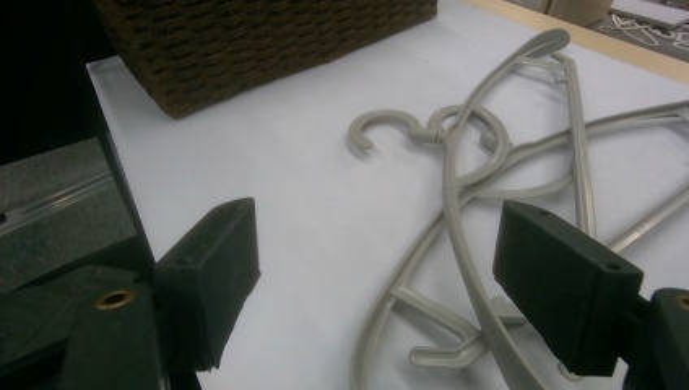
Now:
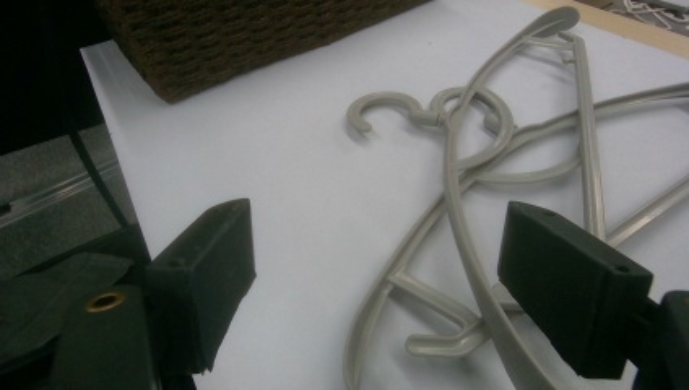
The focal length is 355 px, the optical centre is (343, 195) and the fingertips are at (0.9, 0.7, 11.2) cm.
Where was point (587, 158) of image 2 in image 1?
[579, 175]
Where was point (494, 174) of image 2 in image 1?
[491, 191]
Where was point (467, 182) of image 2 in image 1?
[465, 198]
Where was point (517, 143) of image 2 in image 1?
[513, 161]
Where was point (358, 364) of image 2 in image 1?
[363, 375]
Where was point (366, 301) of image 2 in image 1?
[370, 314]
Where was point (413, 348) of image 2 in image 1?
[416, 360]
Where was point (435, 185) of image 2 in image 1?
[435, 201]
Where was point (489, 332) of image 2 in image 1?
[489, 344]
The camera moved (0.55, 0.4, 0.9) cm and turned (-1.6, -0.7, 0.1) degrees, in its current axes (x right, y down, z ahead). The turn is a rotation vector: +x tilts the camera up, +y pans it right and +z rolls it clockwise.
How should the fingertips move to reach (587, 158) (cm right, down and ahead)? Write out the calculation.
Match in image 1: (579, 175)
Lens distortion: small
With the camera's turn undone = (579, 175) rotated by (1.6, 0.7, -0.1) degrees = (586, 164)
Parallax in y = 164 - 158 = 6 px, too small to triangulate
Estimated depth ≈ 25.4 cm
Right of the camera ≈ 17.6 cm
Down from the camera ≈ -2.7 cm
Offset = (right, down, depth) - fingertips = (17.6, -2.7, 25.4) - (0.9, 0.7, 11.2) = (16.7, -3.4, 14.2) cm
If I closed now, would that point be between the fingertips? no
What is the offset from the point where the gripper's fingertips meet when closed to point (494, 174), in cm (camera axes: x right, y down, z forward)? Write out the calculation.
Match in image 1: (491, 191)
Lens distortion: small
With the camera's turn undone = (491, 191) rotated by (1.6, 0.7, -0.1) degrees = (496, 181)
Parallax in y = 181 - 174 = 7 px, too small to triangulate
Estimated depth ≈ 25.2 cm
Right of the camera = (x - centre x) × depth / focal length = (494 - 343) × 25.2 / 355 = 10.7 cm
Down from the camera = (y - centre y) × depth / focal length = (174 - 195) × 25.2 / 355 = -1.5 cm
Offset = (right, down, depth) - fingertips = (10.7, -1.5, 25.2) - (0.9, 0.7, 11.2) = (9.8, -2.2, 14.0) cm
If I closed now, would that point be between the fingertips? no
